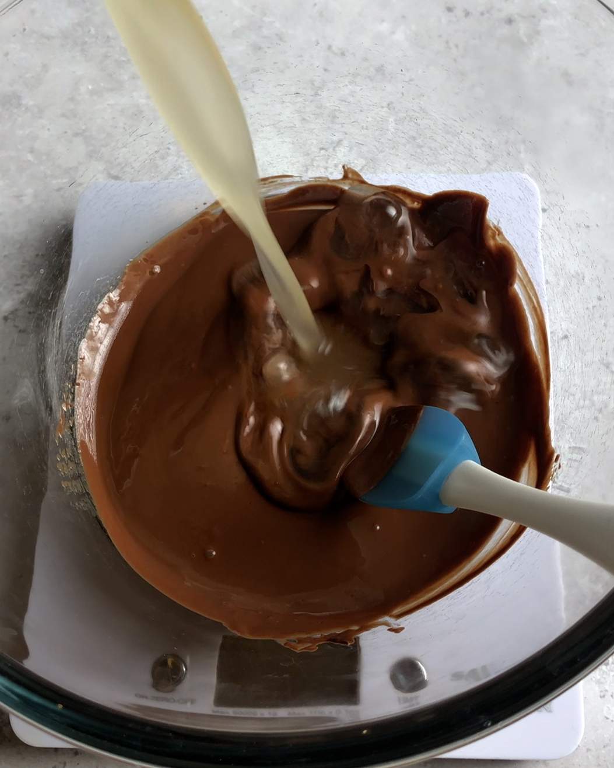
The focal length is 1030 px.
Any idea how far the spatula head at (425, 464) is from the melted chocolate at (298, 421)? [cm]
6 cm

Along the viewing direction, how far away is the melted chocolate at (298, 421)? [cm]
37 cm

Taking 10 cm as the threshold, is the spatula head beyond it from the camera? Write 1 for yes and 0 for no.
1

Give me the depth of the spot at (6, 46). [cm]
35 cm

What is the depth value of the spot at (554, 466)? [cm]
37 cm

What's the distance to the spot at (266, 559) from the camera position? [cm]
36 cm

